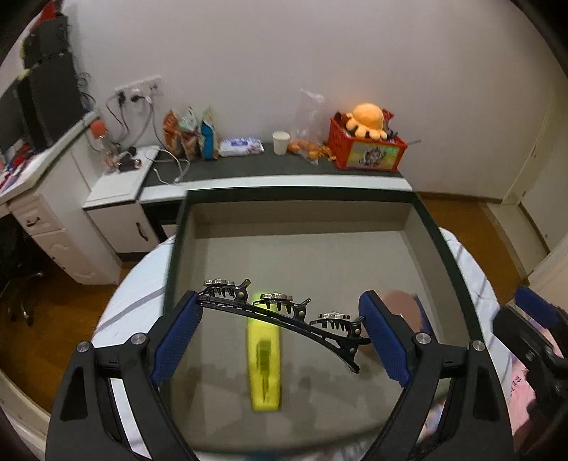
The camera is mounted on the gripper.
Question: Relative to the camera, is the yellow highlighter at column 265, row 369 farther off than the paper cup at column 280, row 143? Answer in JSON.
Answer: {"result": false}

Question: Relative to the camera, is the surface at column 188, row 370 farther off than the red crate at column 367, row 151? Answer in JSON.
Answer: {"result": false}

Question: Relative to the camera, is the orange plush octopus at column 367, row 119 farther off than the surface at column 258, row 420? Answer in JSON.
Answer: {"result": true}

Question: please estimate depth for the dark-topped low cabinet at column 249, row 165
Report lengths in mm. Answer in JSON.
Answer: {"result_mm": 868}

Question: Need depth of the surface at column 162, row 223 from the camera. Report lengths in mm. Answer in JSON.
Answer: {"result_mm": 830}

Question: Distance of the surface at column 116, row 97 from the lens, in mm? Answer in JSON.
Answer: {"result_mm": 642}

